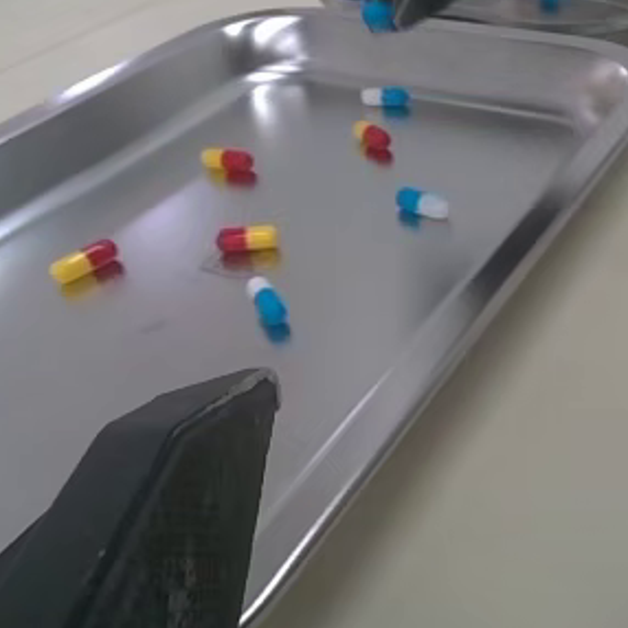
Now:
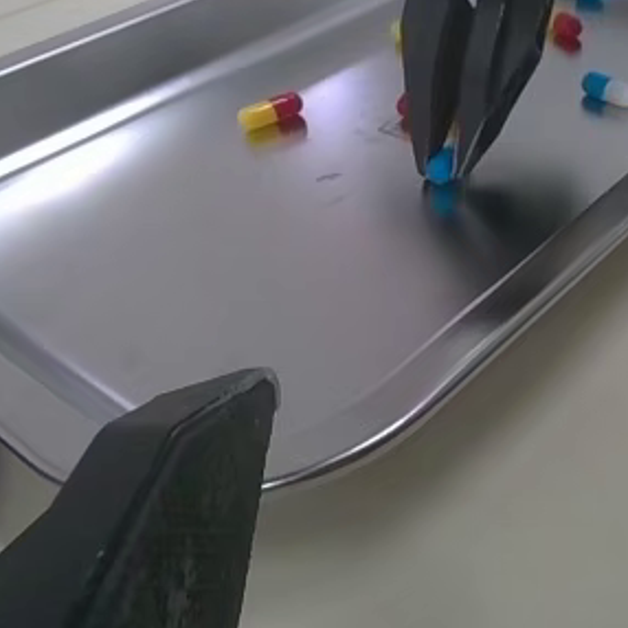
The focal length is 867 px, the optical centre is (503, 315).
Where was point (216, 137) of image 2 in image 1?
[28, 295]
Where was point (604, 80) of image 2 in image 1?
[417, 194]
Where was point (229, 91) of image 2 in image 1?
[35, 243]
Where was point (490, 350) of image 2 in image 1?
[336, 512]
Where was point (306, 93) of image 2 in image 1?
[119, 236]
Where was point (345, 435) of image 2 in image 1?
hidden
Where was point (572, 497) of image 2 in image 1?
out of view
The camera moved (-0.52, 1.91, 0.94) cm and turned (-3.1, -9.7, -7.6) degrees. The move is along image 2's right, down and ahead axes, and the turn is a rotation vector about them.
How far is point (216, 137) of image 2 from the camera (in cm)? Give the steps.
Same point in image 1: (28, 295)
Lens distortion: small
With the camera's turn undone = (28, 295) rotated by (3.1, 9.7, 7.6) degrees = (211, 202)
Parallax in y = 202 − 137 = 65 px
Pixels from centre = 202 − 315 = -113 px
Depth = (focal length × move down − pixels from centre × move ahead) ÷ parallax = (867 × 1.91 − (-113) × 0.94) ÷ 65 = (1655.97 − (-106.22)) ÷ 65 = 1762.19 ÷ 65 = 27.1 cm
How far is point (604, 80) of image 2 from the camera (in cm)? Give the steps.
Same point in image 1: (417, 194)
Lens distortion: small
With the camera's turn undone = (417, 194) rotated by (3.1, 9.7, 7.6) degrees = (584, 145)
Parallax in y = 145 − 80 = 65 px
Pixels from centre = 145 − 315 = -170 px
Depth = (focal length × move down − pixels from centre × move ahead) ÷ parallax = (867 × 1.91 − (-170) × 0.94) ÷ 65 = (1655.97 − (-159.8)) ÷ 65 = 1815.77 ÷ 65 = 27.9 cm
